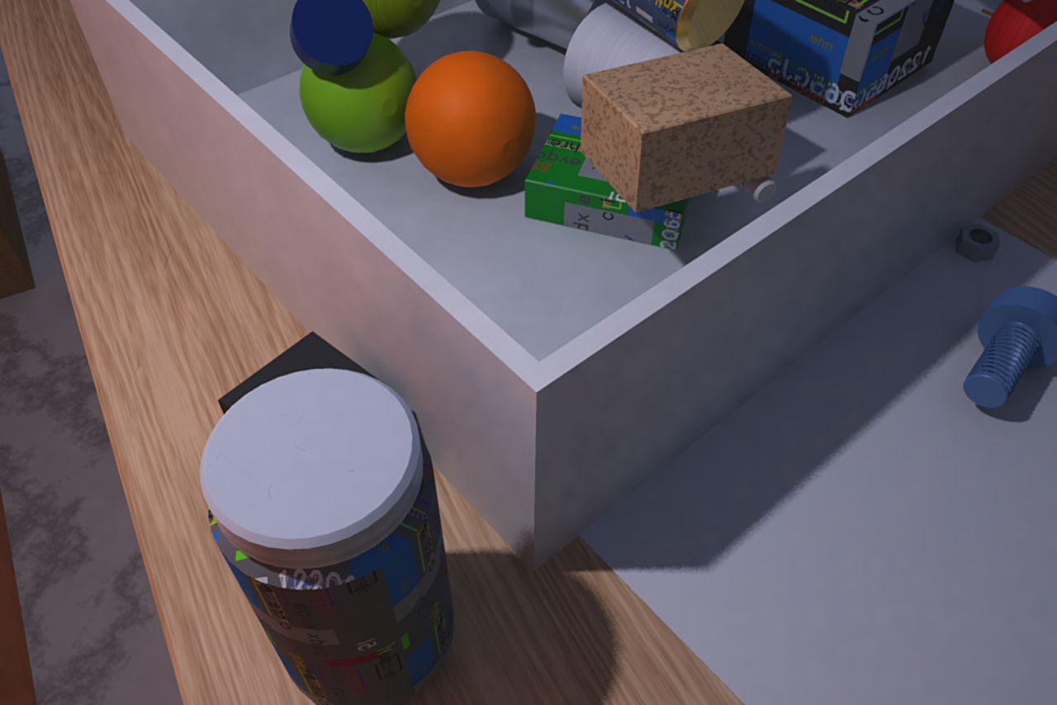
[INFO] which nearer the nut at (977, 243) vs the box at (682, 125): box
[INFO] point (69, 646) distance to camera (cm): 101.8
[INFO] point (888, 96) vs the cylinder at (331, 34) nearer: cylinder at (331, 34)
[INFO] viewer distance to the jar at (334, 533) (cm): 22.8
[INFO] point (403, 461) range from camera (cm): 24.2
[INFO] proximity winner point (287, 63) vs point (987, 105): point (987, 105)
[INFO] point (561, 649) depth value (cm): 33.7
